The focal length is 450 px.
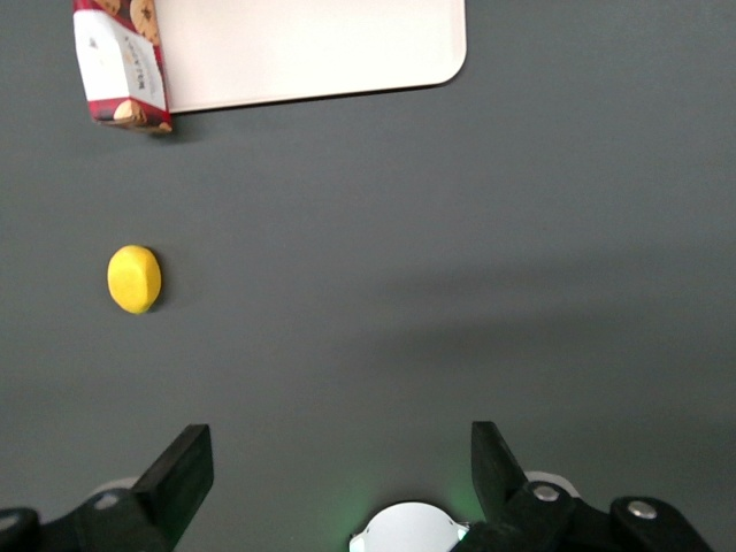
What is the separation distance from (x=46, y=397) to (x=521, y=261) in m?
0.671

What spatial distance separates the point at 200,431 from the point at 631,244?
0.576 metres

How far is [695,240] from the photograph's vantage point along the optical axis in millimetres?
559

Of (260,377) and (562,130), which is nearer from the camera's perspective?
(562,130)

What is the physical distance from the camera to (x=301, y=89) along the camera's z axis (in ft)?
1.670

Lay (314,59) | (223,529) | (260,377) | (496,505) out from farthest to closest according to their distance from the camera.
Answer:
1. (223,529)
2. (260,377)
3. (314,59)
4. (496,505)

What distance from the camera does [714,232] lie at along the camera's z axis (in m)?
0.555

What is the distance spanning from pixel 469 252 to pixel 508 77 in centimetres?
20.7

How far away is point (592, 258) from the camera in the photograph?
56.5cm

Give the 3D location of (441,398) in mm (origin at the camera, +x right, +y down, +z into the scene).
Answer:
(97, 161, 617)

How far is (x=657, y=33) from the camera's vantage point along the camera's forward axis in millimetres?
498

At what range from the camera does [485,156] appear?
53.2 centimetres

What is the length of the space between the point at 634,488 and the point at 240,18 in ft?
2.676

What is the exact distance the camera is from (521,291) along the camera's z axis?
22.74 inches

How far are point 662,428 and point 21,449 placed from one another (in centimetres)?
91.6

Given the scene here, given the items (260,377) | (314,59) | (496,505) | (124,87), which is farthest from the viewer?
(260,377)

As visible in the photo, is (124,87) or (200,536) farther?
(200,536)

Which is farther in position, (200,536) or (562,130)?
(200,536)

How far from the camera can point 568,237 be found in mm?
559

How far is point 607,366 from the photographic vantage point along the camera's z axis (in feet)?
1.983

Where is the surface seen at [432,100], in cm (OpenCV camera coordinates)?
(7.1, -21.0, 51.5)

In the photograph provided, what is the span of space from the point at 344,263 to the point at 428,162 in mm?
161

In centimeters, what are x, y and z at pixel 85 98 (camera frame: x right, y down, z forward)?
(-33.0, -21.3, 51.2)
